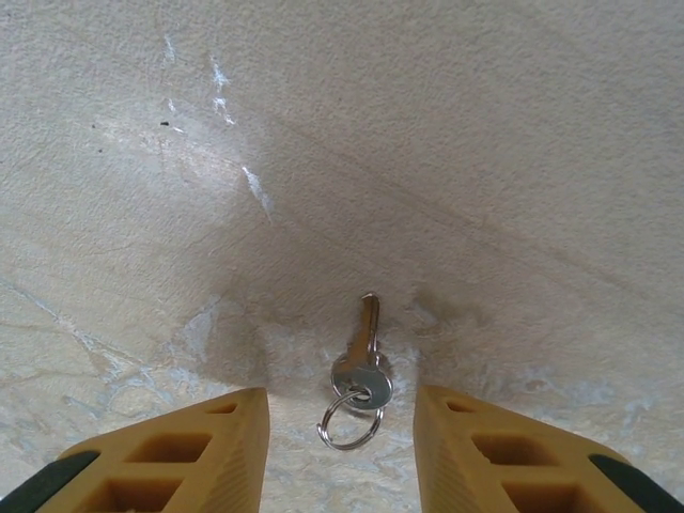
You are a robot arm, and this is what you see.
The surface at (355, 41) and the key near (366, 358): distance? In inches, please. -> Approximately 2.4 in.
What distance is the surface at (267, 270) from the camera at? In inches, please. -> Approximately 3.3 in.
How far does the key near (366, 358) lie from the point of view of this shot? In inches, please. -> Approximately 3.5 in.
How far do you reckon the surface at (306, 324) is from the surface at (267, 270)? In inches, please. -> Approximately 0.6 in.
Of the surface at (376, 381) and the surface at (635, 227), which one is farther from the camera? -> The surface at (376, 381).
